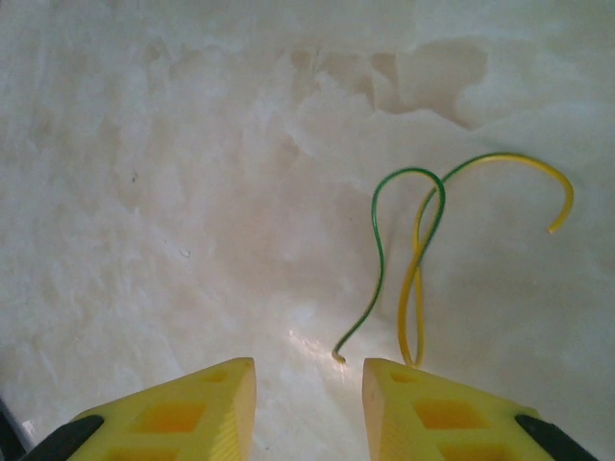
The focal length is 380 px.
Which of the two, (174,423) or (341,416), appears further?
(341,416)

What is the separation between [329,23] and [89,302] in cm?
19.7

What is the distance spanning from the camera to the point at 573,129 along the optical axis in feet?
0.346

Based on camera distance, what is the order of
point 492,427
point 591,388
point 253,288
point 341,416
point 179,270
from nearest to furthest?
point 492,427
point 591,388
point 341,416
point 253,288
point 179,270

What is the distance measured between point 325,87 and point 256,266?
0.253 feet

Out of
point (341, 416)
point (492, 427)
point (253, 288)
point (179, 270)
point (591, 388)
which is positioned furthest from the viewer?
point (179, 270)

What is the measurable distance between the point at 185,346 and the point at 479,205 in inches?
5.58

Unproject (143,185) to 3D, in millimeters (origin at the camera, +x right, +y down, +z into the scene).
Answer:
(-87, -26, 200)

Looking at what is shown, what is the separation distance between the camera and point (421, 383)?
7.5cm

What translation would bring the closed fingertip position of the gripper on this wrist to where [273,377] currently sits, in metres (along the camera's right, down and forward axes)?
(-0.015, 0.023, 0.060)

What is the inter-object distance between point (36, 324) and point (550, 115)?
0.305 meters

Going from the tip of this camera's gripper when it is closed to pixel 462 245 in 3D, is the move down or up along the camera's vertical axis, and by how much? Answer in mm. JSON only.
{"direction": "up", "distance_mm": 32}

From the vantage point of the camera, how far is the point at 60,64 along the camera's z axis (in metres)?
0.248

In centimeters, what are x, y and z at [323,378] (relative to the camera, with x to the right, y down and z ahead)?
(0.6, 5.4, 14.2)

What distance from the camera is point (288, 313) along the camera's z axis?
15.1cm

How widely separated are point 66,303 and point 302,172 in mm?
183

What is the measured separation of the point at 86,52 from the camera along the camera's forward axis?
23.3 cm

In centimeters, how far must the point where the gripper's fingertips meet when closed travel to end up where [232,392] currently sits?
2.7

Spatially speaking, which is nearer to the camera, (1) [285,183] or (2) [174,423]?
(2) [174,423]

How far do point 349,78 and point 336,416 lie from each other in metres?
0.126

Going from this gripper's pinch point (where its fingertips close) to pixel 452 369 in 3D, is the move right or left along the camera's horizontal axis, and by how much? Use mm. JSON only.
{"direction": "right", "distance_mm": 45}

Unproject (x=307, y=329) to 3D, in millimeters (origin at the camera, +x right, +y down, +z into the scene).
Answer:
(0, 37, 146)

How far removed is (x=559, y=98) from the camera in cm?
10.7

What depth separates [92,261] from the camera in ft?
0.725

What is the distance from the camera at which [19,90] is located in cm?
27.6

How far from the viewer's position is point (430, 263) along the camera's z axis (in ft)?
0.406
